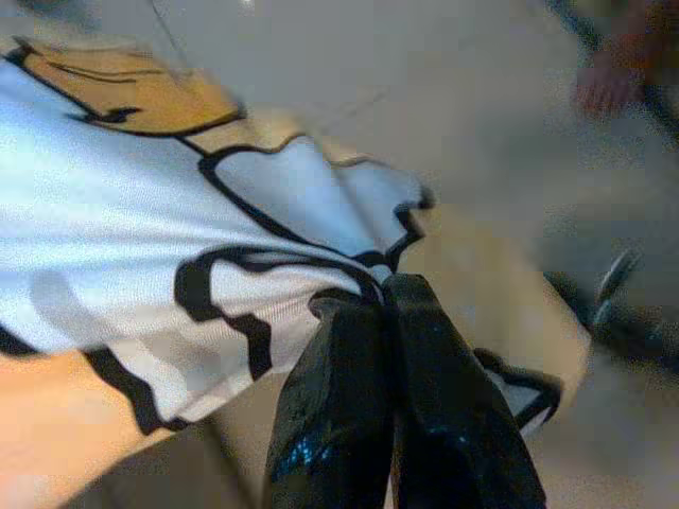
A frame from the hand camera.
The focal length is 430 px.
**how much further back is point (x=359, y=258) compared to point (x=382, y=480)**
approximately 5.5 cm

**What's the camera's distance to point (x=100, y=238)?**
approximately 10.2 cm

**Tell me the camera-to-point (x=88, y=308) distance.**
approximately 10.2 cm

